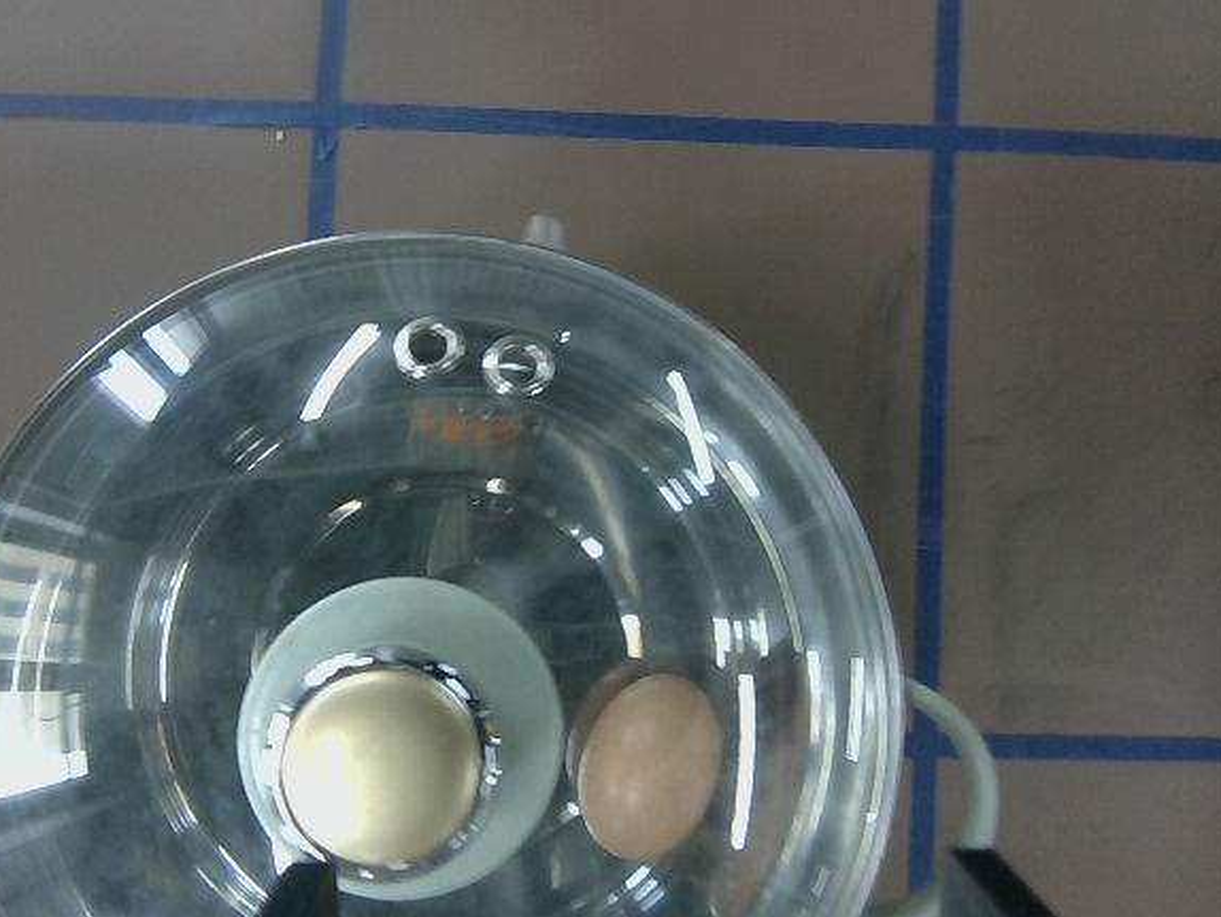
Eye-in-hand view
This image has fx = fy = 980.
> Determine whether the knob is narrower than 1 inch. Write 1 for yes and 0 for no.
0
> distance from camera to the knob? Tell me briefly.
About 7.2 inches.
